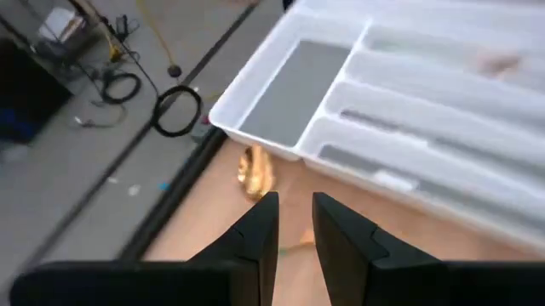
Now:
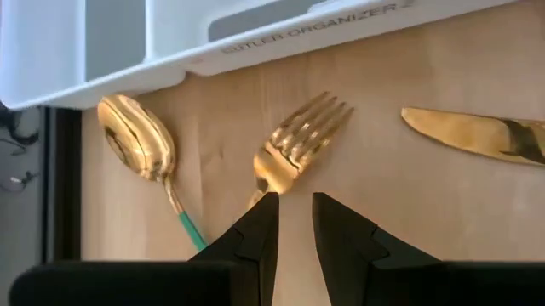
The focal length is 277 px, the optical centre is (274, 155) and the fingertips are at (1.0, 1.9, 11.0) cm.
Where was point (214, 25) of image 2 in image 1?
[326, 146]
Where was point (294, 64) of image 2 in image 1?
[355, 191]
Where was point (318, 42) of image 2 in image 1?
[373, 190]
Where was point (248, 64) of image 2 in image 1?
[334, 177]
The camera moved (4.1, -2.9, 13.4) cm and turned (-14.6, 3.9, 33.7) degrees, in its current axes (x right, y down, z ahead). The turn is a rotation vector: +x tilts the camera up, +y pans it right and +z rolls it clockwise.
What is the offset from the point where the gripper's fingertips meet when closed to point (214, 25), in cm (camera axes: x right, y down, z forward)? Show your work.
Same point in image 1: (326, 146)
Lens distortion: small
Without the rotation = (326, 146) rotated by (14.6, -3.9, -33.7) degrees = (275, 54)
Shift in x = 275 - 214 = 61 px
Pixels from centre = 275 - 274 = 1 px
Depth = (focal length · move right - pixels from centre · move ahead) / shift = (277 · 4.1 - 1 · 13.4) / 61 = (1135.7 - 13.4) / 61 = 1122.3 / 61 = 18.4 cm
Right of the camera = (x - centre x) · depth / focal length = (214 - 274) · 18.4 / 277 = -4.0 cm
Down from the camera = (y - centre y) · depth / focal length = (25 - 155) · 18.4 / 277 = -8.6 cm
Offset = (right, down, depth) - fingertips = (-4.0, -8.6, 18.4) - (1.0, 1.9, 11.0) = (-5.0, -10.5, 7.4) cm
Is that point where the fingertips would close? no
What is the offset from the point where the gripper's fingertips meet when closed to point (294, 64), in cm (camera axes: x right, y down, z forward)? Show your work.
Same point in image 1: (355, 191)
Lens distortion: small
Without the rotation = (355, 191) rotated by (14.6, -3.9, -33.7) degrees = (323, 78)
Shift in x = 323 - 294 = 29 px
Pixels from centre = 323 - 274 = 49 px
Depth = (focal length · move right - pixels from centre · move ahead) / shift = (277 · 4.1 - 49 · 13.4) / 29 = (1135.7 - 656.6) / 29 = 479.1 / 29 = 16.5 cm
Right of the camera = (x - centre x) · depth / focal length = (294 - 274) · 16.5 / 277 = 1.2 cm
Down from the camera = (y - centre y) · depth / focal length = (64 - 155) · 16.5 / 277 = -5.4 cm
Offset = (right, down, depth) - fingertips = (1.2, -5.4, 16.5) - (1.0, 1.9, 11.0) = (0.2, -7.3, 5.5) cm
Is that point where the fingertips would close? no
